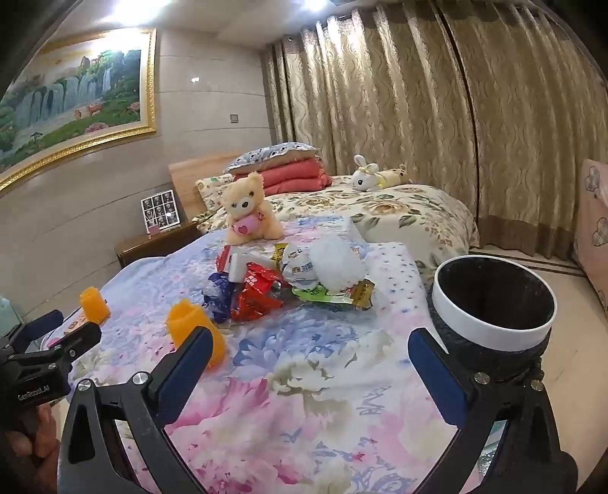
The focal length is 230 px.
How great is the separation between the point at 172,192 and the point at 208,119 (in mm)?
803

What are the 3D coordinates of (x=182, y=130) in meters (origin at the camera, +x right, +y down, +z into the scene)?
(-1.005, -1.036, 1.441)

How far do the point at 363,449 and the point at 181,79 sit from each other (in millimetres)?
2299

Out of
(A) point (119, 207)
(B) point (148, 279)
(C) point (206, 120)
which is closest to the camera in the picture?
(B) point (148, 279)

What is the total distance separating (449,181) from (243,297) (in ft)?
5.75

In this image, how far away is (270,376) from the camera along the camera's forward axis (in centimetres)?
22.1

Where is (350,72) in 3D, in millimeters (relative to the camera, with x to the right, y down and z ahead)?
(358, -1625, 1504)

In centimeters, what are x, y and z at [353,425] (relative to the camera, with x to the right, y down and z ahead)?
(3.8, 14.1, 16.2)

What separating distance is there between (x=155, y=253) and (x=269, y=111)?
1894mm

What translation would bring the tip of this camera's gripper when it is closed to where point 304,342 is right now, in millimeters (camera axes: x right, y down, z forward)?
(-6, 63, 145)

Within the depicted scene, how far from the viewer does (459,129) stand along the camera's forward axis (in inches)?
49.80

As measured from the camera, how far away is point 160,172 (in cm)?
138.1

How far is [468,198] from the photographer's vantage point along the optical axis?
1414mm

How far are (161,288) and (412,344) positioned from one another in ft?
1.84

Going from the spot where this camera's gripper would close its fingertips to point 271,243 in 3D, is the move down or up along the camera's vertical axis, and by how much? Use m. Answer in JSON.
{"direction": "up", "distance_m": 0.085}

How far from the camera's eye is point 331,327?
0.29m

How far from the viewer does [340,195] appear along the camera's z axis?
107.6cm

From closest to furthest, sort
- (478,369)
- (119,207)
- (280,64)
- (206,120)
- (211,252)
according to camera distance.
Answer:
1. (478,369)
2. (211,252)
3. (119,207)
4. (206,120)
5. (280,64)

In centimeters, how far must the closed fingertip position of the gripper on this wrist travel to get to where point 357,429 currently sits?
11.7

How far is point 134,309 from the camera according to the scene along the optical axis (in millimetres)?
398

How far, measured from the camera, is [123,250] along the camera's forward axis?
1.01 meters

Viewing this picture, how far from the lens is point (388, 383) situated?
0.642 feet

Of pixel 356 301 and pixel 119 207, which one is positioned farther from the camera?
pixel 119 207

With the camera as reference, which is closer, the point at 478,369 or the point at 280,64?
the point at 478,369

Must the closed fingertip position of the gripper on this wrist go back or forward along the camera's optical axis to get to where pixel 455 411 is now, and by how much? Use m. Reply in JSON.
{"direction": "back", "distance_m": 0.075}

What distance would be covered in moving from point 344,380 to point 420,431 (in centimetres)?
9.5
